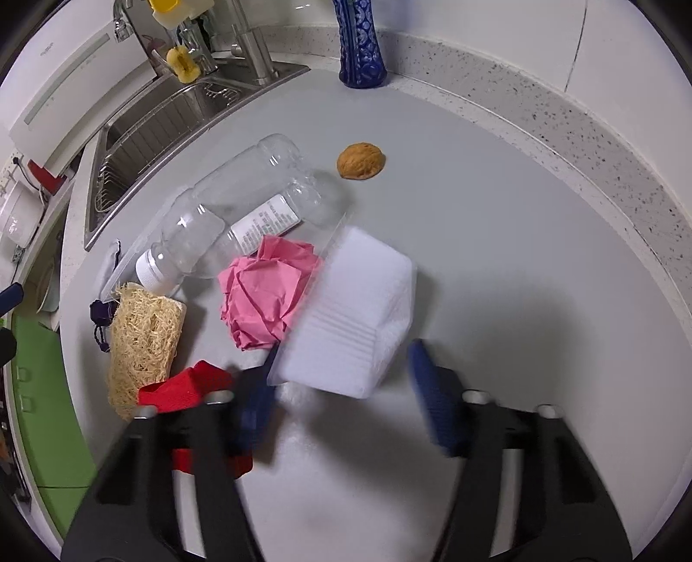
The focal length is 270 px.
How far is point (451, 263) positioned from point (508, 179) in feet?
0.32

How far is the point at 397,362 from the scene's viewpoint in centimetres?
13.4

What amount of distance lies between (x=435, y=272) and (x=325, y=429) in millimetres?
108

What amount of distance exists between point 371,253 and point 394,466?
10.9 centimetres

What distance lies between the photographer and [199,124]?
46.9 cm

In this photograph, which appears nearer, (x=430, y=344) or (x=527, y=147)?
(x=430, y=344)

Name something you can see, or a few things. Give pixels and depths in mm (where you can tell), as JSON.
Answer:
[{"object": "walnut shell", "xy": [361, 161], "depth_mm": 177}, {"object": "empty clear plastic bottle", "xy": [225, 212]}, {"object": "clear plastic tray", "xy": [346, 329]}, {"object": "crumpled pink paper", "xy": [266, 292], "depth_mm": 119}, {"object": "red cloth", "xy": [190, 387], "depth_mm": 102}]

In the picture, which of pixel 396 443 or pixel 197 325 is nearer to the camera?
pixel 396 443

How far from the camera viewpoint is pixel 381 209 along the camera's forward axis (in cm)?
17.2

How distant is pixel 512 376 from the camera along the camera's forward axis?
0.12m

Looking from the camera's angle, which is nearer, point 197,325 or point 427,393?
point 427,393

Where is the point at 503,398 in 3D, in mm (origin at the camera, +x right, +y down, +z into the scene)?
(86, 64, 116)

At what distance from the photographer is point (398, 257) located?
0.11 m

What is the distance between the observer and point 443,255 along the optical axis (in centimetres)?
15.3

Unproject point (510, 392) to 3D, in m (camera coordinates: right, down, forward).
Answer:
(0.090, 0.062, 0.116)

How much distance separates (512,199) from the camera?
0.16 m

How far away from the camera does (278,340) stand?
121 mm

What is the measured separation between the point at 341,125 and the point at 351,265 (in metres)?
0.17
